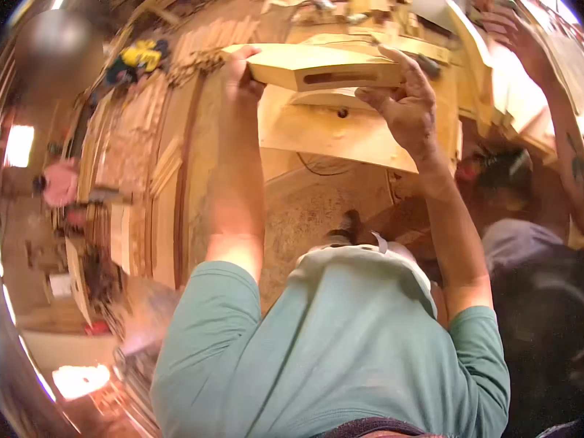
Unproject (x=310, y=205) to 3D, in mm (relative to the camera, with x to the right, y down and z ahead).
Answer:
(121, -87, 1448)

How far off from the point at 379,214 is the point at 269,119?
0.941 meters

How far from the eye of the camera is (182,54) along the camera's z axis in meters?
1.727

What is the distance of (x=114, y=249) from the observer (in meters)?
1.962

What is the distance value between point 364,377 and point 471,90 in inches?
29.16

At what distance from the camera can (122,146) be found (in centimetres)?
160.9

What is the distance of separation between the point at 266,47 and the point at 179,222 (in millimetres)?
1766

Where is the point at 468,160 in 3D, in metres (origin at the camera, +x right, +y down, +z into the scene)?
(0.851, -0.288, 0.806)

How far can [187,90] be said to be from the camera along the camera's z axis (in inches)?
72.52

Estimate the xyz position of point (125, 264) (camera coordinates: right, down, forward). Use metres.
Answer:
(-1.701, 0.461, 1.796)

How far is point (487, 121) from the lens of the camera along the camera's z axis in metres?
0.415

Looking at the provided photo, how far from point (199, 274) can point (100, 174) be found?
2174 mm

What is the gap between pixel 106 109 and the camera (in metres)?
1.826

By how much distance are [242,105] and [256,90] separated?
42 mm

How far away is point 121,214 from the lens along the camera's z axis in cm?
184.9

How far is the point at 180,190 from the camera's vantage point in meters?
1.816

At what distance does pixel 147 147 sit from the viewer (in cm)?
187.5
